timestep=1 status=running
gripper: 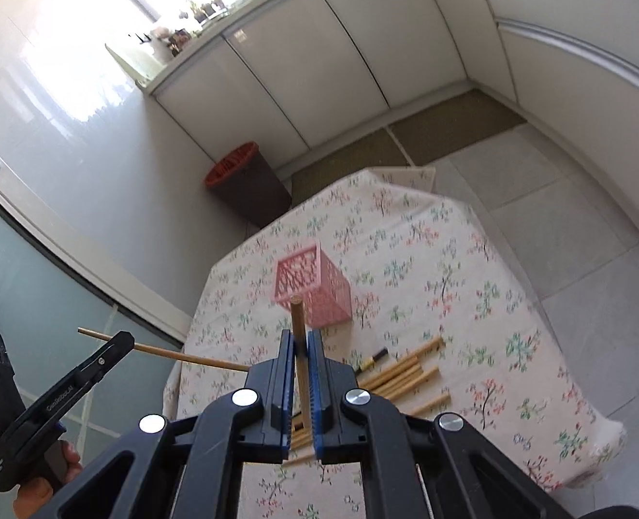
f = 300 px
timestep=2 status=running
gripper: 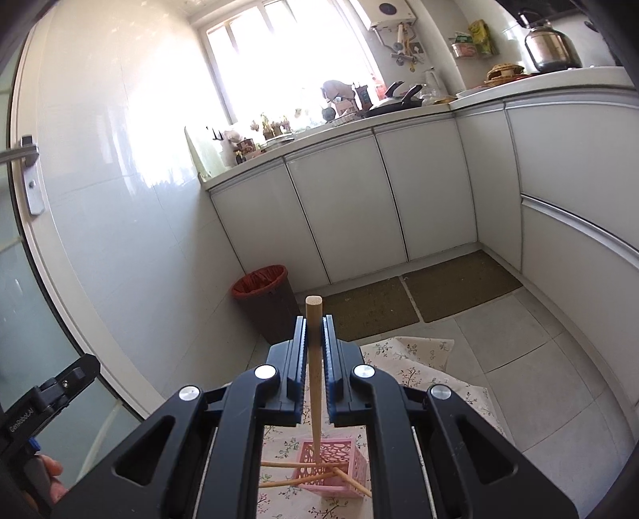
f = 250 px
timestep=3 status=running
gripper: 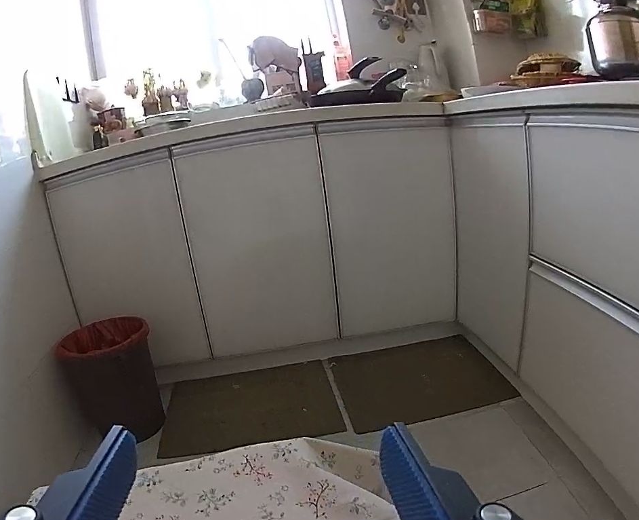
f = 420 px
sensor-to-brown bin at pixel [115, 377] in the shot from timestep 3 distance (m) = 0.926
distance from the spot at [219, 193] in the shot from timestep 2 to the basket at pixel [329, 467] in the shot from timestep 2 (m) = 1.131
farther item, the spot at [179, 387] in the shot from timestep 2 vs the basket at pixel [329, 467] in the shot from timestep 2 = spot at [179, 387] in the shot from timestep 2
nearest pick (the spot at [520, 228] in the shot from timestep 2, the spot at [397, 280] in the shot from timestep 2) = spot at [520, 228] in the shot from timestep 2
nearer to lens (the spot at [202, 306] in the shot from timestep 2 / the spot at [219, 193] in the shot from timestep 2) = spot at [202, 306] in the shot from timestep 2
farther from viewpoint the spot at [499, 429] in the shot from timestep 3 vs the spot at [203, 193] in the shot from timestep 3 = spot at [203, 193] in the shot from timestep 3
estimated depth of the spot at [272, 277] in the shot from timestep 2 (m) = 1.159
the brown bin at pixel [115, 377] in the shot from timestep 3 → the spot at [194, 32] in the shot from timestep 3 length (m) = 1.468
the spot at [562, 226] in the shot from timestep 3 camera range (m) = 0.768
